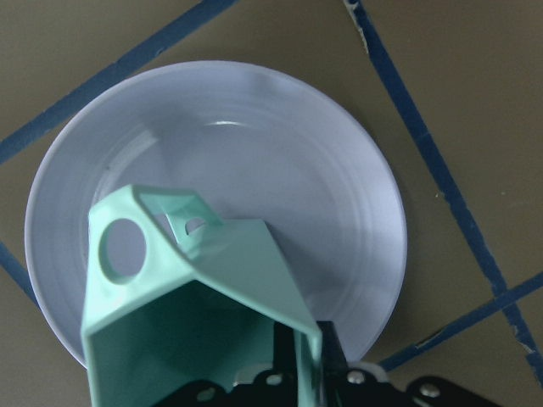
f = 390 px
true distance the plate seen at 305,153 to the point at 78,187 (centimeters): 12.3
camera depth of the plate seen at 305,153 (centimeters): 21.6
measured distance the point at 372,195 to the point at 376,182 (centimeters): 0.8
